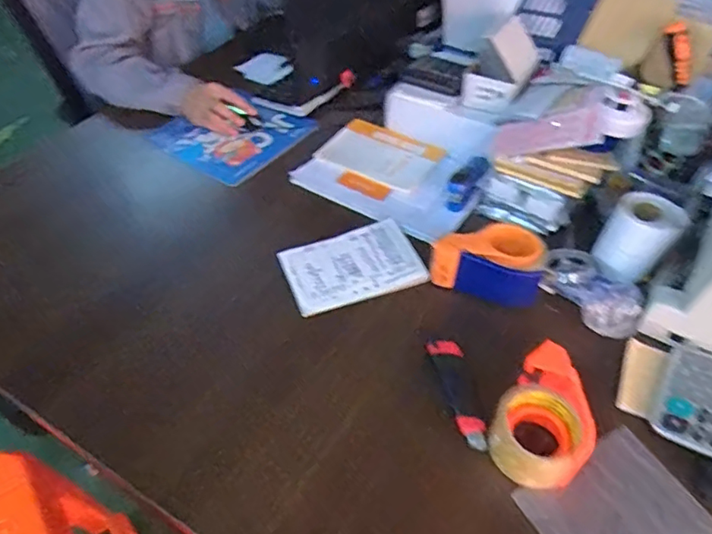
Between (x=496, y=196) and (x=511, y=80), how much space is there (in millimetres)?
216

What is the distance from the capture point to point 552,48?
3.369 feet

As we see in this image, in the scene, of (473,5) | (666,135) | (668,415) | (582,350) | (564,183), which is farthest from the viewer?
(473,5)

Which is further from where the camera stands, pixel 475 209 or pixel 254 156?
pixel 254 156

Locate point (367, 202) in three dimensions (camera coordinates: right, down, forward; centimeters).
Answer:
(2.0, -10.9, 94.8)

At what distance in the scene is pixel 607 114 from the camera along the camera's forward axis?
2.724 feet

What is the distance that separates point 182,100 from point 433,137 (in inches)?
20.87

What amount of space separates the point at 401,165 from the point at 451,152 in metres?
0.093

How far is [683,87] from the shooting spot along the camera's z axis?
2.948 ft

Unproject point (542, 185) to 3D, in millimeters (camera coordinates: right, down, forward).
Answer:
(286, -125, 857)

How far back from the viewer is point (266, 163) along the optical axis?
3.461 ft

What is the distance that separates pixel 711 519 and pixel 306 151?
845 millimetres

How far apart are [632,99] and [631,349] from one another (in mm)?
380

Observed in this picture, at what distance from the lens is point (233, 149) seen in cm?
109.5

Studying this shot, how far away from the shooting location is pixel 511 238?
791 mm

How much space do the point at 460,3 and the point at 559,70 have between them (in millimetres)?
248

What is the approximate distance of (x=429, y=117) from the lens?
1052 mm

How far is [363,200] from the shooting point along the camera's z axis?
0.955 m

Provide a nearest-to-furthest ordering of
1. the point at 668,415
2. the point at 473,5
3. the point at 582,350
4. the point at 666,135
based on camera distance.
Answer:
the point at 668,415 < the point at 582,350 < the point at 666,135 < the point at 473,5

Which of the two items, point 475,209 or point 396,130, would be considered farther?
point 396,130

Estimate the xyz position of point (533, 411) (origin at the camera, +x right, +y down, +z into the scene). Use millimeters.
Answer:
(201, 164, 634)

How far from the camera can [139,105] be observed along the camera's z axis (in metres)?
1.170

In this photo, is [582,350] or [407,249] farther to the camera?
[407,249]
